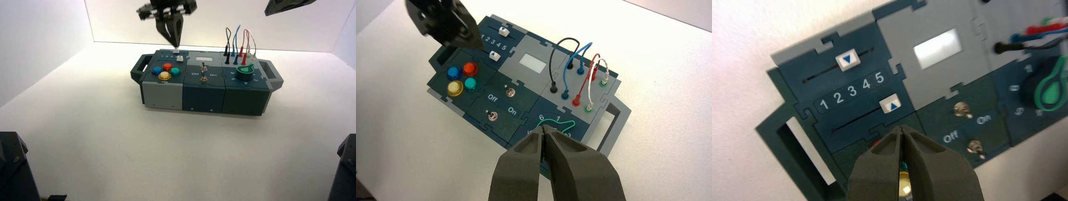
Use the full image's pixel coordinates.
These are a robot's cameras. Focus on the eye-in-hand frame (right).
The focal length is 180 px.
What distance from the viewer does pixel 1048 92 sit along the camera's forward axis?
7.97 inches

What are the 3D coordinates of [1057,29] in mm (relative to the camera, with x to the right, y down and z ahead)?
(167, -73, 180)

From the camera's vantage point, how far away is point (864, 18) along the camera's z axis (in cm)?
16.7

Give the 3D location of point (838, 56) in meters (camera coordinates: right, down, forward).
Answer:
(-0.045, -0.040, 0.159)

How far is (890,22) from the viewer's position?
0.173m

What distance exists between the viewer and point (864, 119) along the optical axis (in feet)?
0.613

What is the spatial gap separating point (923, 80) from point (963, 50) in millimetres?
55

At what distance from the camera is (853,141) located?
189 mm

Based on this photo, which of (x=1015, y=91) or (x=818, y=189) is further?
(x=1015, y=91)

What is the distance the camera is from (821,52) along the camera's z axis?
6.52 inches

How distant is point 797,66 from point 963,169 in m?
0.157

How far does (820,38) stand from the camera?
16.3 cm

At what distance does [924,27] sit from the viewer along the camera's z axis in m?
0.180

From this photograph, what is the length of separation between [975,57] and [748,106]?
0.291 m

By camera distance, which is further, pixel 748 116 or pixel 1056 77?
pixel 748 116

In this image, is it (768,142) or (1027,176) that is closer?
(768,142)

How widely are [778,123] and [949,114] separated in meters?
0.176
